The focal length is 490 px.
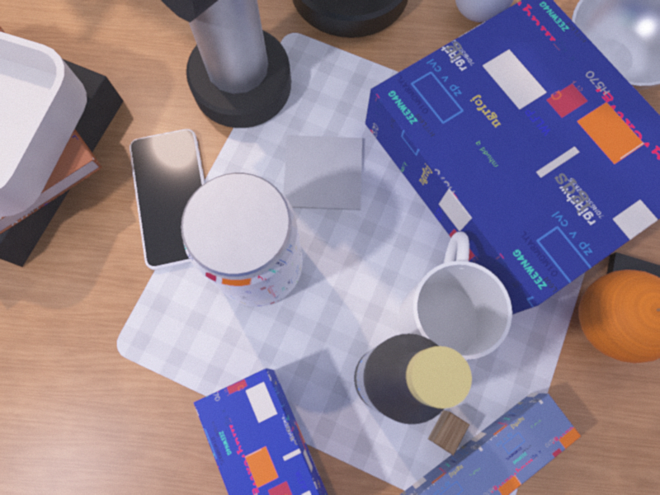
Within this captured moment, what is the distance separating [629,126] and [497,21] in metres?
0.163

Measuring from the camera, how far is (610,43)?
0.566 metres

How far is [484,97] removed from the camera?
472mm

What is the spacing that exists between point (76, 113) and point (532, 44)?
443mm

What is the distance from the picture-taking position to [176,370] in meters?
0.468

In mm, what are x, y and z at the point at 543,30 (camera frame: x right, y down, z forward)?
(213, -217, 493)

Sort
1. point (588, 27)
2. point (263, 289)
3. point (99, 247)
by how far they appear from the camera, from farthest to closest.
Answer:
1. point (588, 27)
2. point (99, 247)
3. point (263, 289)

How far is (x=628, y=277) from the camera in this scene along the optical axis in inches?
17.01

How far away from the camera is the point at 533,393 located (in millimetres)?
461

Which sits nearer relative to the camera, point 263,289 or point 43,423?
point 263,289

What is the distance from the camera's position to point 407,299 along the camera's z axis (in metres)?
0.442

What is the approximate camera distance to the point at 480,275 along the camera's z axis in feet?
1.386

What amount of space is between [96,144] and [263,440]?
356 mm

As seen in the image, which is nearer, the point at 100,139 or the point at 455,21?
the point at 100,139

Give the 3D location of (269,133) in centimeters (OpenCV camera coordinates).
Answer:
(-6.6, -12.4, 53.5)

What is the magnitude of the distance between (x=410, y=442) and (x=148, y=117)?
429 millimetres

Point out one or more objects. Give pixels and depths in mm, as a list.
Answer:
- mug [458, 305]: 484 mm
- phone [165, 192]: 506 mm
- block [449, 431]: 431 mm
- bowl [624, 36]: 568 mm

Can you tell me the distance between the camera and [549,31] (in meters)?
0.492
